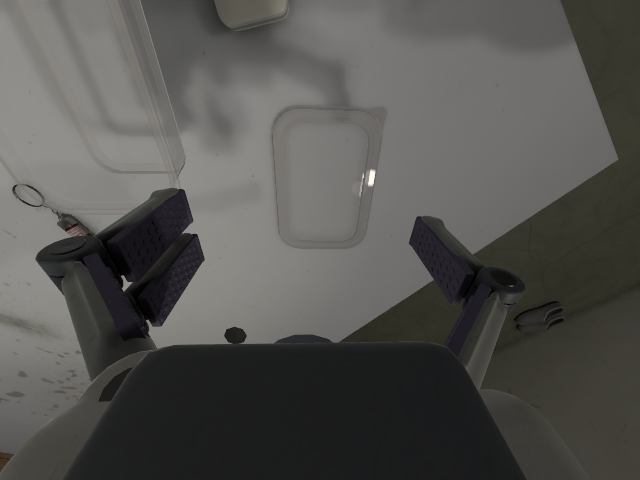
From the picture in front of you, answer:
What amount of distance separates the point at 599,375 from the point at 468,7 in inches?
85.12

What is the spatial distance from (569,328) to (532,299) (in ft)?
1.254

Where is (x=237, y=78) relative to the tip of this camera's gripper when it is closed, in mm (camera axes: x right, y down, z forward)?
(-62, -129, 66)

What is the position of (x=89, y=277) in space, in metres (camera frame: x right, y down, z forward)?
(-0.062, 0.010, 0.064)

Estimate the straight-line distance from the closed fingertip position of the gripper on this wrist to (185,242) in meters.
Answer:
0.064

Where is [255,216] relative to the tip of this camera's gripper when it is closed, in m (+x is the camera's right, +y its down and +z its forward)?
(-0.067, -0.021, 0.139)

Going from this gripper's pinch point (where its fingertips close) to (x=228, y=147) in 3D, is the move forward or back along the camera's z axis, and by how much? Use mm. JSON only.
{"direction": "forward", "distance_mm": 96}

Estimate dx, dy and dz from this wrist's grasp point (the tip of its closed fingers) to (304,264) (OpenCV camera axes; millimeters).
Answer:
(-13, 39, 182)

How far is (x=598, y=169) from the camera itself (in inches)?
9.96

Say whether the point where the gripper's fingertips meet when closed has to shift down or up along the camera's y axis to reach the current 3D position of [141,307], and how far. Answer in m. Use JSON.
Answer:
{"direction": "down", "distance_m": 0.035}

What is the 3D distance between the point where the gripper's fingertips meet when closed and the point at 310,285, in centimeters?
21.6

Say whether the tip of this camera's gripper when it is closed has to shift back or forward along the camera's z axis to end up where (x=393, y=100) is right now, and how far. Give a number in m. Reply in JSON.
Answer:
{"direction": "forward", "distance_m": 0.079}

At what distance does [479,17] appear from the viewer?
0.182m

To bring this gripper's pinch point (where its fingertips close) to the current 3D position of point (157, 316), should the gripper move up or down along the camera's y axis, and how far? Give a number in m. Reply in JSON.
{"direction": "down", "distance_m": 0.038}

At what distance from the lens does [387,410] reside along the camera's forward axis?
1.8 cm

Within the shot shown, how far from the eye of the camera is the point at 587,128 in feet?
0.753

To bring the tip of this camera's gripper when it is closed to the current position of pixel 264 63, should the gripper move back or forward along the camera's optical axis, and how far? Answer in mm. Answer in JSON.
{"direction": "forward", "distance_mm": 61}

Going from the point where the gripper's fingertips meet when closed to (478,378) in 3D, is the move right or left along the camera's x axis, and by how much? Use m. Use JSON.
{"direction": "right", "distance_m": 0.050}

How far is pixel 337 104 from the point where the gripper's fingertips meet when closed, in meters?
0.141

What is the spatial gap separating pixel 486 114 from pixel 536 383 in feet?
6.975
